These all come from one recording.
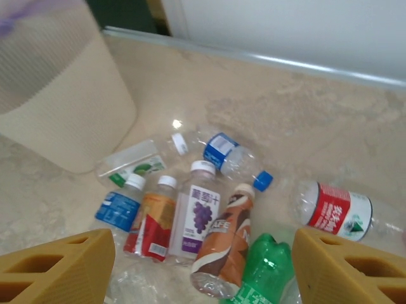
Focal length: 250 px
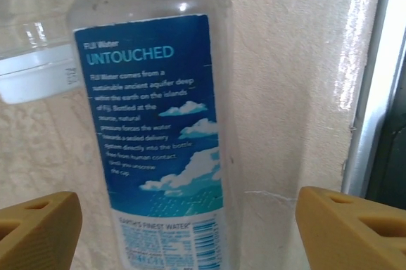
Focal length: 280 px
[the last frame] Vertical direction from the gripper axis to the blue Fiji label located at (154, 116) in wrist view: up
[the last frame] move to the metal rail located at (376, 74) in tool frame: right by 3.2in, up by 1.2in, forward by 1.6in
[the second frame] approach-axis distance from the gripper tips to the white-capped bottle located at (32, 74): 0.9in
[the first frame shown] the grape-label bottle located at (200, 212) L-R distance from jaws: left by 0.2in
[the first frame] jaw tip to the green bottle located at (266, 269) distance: 9.8in
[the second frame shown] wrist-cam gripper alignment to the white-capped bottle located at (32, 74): left by 2.2in, up by 1.5in
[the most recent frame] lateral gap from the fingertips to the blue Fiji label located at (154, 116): left by 0.3in
